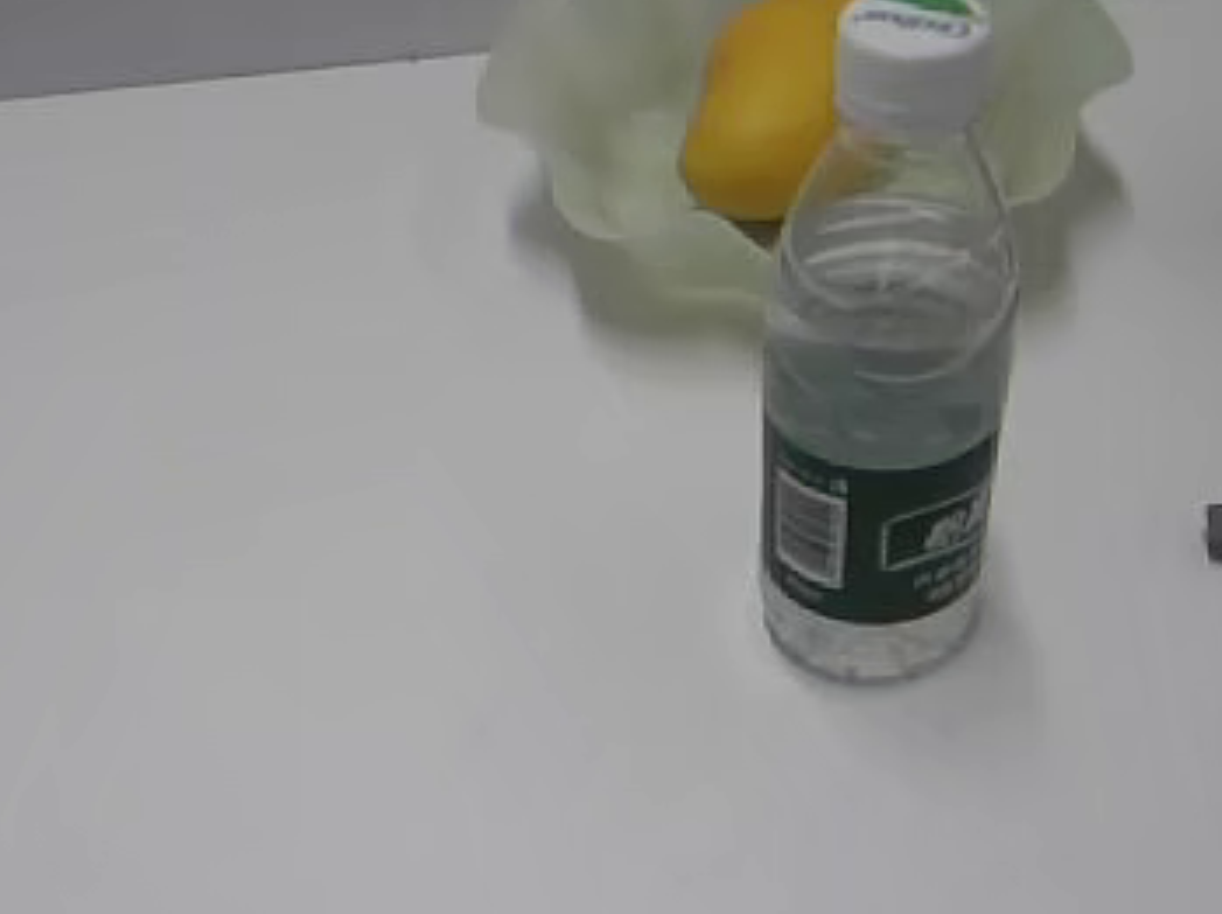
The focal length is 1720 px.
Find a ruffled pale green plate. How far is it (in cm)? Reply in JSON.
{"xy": [603, 47], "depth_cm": 61.6}
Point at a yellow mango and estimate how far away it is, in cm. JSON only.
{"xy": [758, 134], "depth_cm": 55.4}
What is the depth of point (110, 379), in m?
0.561
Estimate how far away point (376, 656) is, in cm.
47.3
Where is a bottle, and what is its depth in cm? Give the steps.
Pixel: (898, 274)
Endpoints: (767, 317), (1010, 347)
Apparent size = √((1010 − 767)² + (347 − 317)²) = 245 px
Physical size ≈ 5.4 cm
Depth = focal length × physical size / apparent size = 1720 × 5.4 / 245 = 37.9 cm
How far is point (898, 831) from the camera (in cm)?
42.3
